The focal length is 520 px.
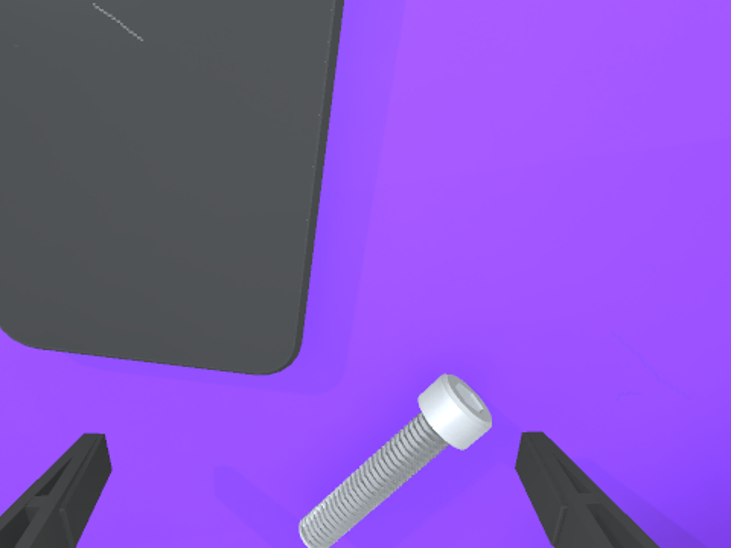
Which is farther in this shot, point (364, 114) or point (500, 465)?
point (500, 465)

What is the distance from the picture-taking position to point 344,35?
99 millimetres

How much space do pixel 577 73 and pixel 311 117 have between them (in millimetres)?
52

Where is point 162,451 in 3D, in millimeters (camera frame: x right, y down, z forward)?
(-54, 47, 134)

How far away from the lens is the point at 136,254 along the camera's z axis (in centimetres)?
10.4

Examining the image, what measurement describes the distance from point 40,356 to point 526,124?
12.3 cm

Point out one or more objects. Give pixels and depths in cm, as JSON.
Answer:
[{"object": "phone", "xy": [150, 172], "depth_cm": 9.8}, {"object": "bolt", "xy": [399, 458], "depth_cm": 12.4}]

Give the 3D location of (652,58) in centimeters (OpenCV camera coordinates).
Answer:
(5.3, -4.0, 10.4)

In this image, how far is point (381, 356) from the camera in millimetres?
126

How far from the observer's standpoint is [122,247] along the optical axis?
10.4 centimetres

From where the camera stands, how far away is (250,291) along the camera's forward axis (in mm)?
109

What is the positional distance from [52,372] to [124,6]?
0.286ft

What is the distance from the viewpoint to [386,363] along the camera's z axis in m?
0.127

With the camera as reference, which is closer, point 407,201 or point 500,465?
point 407,201

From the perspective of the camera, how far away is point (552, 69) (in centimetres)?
10.3

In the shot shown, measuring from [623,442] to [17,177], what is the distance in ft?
0.500

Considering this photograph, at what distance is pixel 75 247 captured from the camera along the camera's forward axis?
10.3cm
